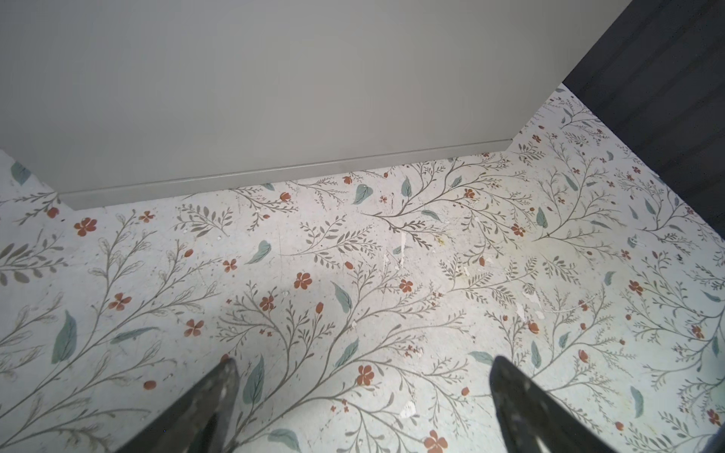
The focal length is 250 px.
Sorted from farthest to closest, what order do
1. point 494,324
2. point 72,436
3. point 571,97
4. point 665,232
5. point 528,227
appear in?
point 571,97, point 665,232, point 528,227, point 494,324, point 72,436

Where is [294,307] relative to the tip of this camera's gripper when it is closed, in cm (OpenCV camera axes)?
(-6.2, 1.8, 13.8)

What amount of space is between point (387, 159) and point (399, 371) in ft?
0.731

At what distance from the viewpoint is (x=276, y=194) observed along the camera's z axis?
11.15 inches

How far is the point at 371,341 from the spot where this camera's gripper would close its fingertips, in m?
0.146

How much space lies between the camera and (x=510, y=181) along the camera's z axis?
37.3cm

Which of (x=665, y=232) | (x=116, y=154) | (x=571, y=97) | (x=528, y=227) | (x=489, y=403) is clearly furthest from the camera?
(x=571, y=97)

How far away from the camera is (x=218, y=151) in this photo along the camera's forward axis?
0.761 ft

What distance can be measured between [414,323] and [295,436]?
5.11 inches

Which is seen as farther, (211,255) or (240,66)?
(211,255)

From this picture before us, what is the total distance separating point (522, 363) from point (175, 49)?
14.57 inches

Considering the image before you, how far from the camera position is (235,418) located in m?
0.187

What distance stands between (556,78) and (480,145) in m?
0.106

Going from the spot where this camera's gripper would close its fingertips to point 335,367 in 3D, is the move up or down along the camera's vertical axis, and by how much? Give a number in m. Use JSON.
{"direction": "down", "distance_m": 0.061}

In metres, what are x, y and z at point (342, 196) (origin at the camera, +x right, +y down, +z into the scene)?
(-0.024, -0.033, 0.301)

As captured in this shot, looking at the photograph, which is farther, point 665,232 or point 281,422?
point 665,232

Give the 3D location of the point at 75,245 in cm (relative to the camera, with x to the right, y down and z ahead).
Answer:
(-24.8, 1.5, 21.9)

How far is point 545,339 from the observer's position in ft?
0.877

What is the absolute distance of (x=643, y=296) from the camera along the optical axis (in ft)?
1.057

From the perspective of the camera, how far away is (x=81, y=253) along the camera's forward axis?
217mm

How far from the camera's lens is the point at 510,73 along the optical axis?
27.3 centimetres

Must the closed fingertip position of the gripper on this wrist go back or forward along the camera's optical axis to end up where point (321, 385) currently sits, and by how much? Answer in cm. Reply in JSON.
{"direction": "forward", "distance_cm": 11.4}

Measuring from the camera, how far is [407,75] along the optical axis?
233 millimetres

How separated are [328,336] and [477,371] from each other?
0.467 feet

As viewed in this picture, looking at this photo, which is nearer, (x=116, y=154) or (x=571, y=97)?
(x=116, y=154)

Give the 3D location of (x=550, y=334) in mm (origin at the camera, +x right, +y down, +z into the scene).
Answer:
(200, 107, 271)

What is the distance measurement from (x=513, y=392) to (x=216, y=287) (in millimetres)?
230
